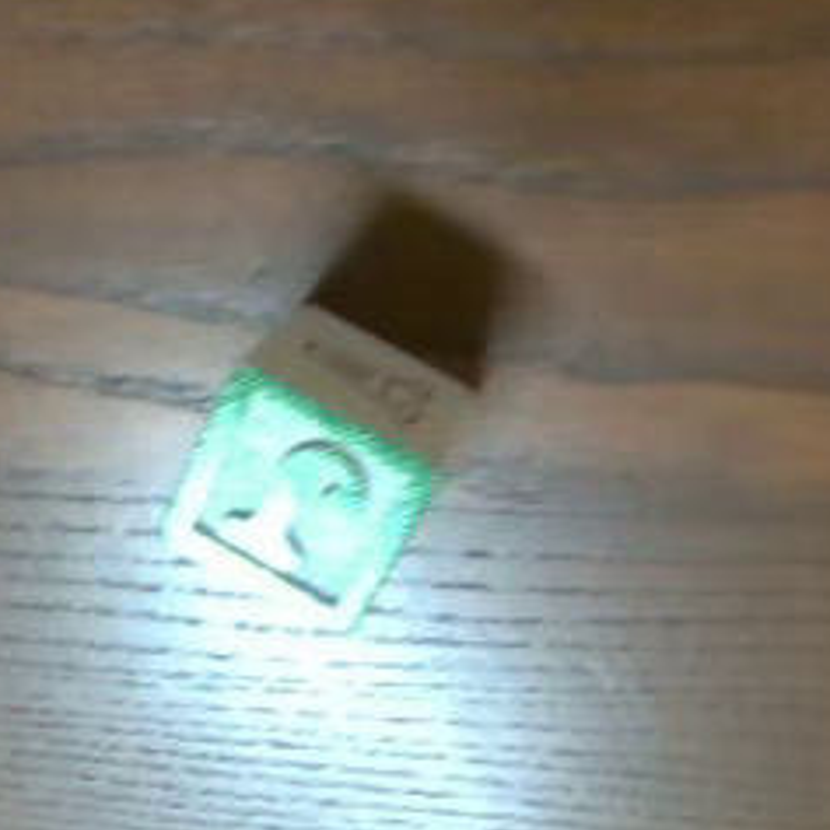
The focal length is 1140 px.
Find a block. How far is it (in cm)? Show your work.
Position in the image: (327, 446)
Edges: (248, 588), (381, 345)
Apparent size = √((381 − 248)² + (588 − 345)²) = 277 px
Physical size ≈ 3.8 cm
Depth = focal length × physical size / apparent size = 1140 × 3.8 / 277 = 15.6 cm
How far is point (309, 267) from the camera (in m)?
0.165
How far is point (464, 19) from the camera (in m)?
0.147
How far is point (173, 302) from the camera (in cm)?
17.1
